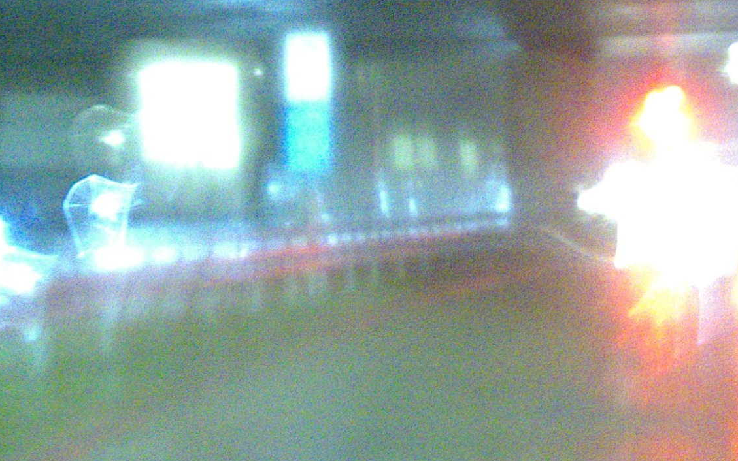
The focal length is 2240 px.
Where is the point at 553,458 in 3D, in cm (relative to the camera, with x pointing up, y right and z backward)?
(-140, 113, -1377)

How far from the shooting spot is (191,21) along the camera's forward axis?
96.1ft

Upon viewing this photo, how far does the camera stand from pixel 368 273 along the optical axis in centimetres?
2955

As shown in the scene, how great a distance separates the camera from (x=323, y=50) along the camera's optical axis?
2948 cm

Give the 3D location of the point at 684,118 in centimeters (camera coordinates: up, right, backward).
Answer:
(329, 931, -6618)

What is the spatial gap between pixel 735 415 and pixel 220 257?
1380cm

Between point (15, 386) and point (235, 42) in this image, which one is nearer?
point (15, 386)

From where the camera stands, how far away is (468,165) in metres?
29.5

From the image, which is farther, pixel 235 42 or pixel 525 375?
pixel 235 42

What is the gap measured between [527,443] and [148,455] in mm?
2505

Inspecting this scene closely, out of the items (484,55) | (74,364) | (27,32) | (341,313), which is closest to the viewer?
(27,32)

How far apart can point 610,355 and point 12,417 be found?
934cm

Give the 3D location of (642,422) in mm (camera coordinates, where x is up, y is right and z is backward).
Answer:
(-1376, 1974, -16117)

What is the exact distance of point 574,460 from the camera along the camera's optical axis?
14.0 metres

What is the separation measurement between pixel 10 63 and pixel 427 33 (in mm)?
14022

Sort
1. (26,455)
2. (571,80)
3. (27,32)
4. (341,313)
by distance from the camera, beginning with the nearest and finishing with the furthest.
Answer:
(26,455) → (27,32) → (341,313) → (571,80)

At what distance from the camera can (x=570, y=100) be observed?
52.9 metres

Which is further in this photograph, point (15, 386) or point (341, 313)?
point (341, 313)

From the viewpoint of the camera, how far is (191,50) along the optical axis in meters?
29.4

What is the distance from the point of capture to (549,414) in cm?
1648

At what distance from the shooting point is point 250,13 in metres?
29.4

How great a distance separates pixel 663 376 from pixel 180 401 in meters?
5.11

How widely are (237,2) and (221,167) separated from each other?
2.16m
